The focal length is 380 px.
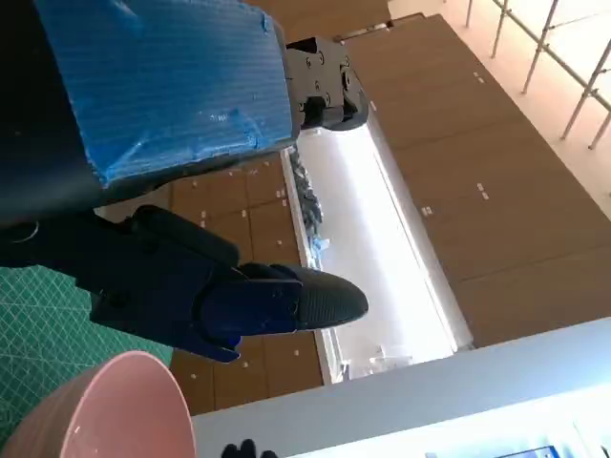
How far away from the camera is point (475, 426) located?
90.2 cm

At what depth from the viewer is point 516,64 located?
3015 millimetres

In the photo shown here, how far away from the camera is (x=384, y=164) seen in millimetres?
2485

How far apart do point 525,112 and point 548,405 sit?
2.562 m

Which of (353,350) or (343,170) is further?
(343,170)

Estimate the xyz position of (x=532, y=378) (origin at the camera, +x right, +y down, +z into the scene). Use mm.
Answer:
(547, 353, 889)

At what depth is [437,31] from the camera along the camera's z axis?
307.9 centimetres

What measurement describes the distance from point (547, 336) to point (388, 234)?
149.4cm

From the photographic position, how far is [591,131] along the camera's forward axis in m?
2.593

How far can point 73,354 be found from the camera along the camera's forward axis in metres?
0.379

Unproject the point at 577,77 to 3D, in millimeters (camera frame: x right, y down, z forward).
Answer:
(1928, -1087, 2621)

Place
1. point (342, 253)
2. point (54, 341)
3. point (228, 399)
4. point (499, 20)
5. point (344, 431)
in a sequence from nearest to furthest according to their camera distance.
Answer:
point (54, 341) < point (344, 431) < point (228, 399) < point (342, 253) < point (499, 20)

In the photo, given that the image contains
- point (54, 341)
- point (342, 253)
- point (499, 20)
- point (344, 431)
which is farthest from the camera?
point (499, 20)

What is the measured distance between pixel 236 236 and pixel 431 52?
2137 mm

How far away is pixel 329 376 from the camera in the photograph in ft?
5.579

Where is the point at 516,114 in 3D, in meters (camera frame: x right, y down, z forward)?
(1.357, -0.753, 2.381)

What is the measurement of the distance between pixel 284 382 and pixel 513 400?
1.077 m

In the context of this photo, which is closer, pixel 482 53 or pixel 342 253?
pixel 342 253

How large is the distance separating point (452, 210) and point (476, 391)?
1.353 m

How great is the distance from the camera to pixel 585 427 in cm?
94.3

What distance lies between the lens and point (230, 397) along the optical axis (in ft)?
5.624

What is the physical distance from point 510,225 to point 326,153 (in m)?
1.469

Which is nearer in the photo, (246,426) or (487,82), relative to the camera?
(246,426)
